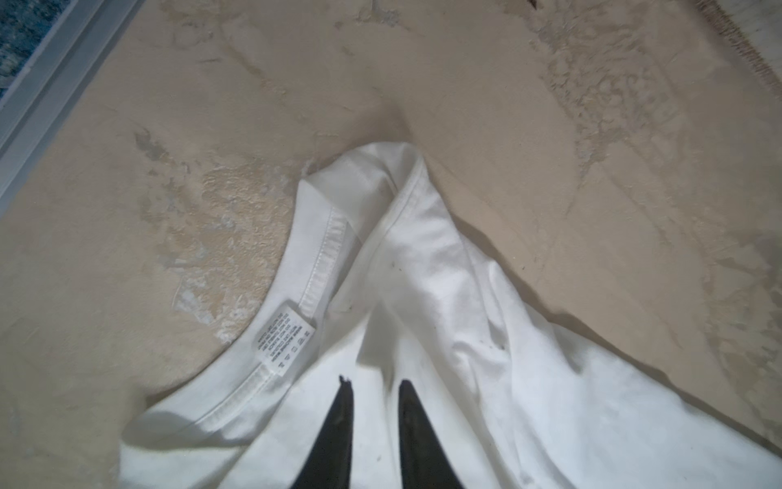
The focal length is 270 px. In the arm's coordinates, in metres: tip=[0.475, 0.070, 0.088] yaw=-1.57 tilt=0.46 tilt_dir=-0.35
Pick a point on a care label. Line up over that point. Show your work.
Care label: at (286, 335)
Going straight down, the gripper lands at: (354, 323)
Gap right in the picture ~ -0.038 m
Gap up in the picture ~ -0.004 m
Picture right, in the arm's axes = (cos(yaw), sin(yaw)) = (cos(-1.57), sin(-1.57)) = (0.001, -1.000)
Picture up, in the arm's axes = (-sin(yaw), cos(yaw)) = (1.000, 0.001)
Move = gap right * picture right + gap up * picture up = -0.038 * (0.001, -1.000) + (-0.004) * (1.000, 0.001) = (-0.004, 0.038) m
Target = tip + move = (0.475, 0.070) + (-0.004, 0.038) = (0.471, 0.108) m
Distance to move = sqrt((-0.004)**2 + 0.038**2) = 0.038 m
Already lined up (within 0.02 m)? 0.038 >= 0.02, so no
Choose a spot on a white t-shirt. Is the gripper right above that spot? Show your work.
White t-shirt: at (226, 435)
Going straight down, the gripper lands at: (354, 323)
Gap right in the picture ~ -0.072 m
Gap up in the picture ~ -0.058 m
Picture right, in the arm's axes = (cos(yaw), sin(yaw)) = (cos(-1.57), sin(-1.57)) = (0.001, -1.000)
Picture up, in the arm's axes = (-sin(yaw), cos(yaw)) = (1.000, 0.001)
Move = gap right * picture right + gap up * picture up = -0.072 * (0.001, -1.000) + (-0.058) * (1.000, 0.001) = (-0.058, 0.072) m
Target = tip + move = (0.475, 0.070) + (-0.058, 0.072) = (0.417, 0.142) m
Distance to move = sqrt((-0.058)**2 + 0.072**2) = 0.092 m
Lined up (within 0.02 m)? 0.092 >= 0.02, so no
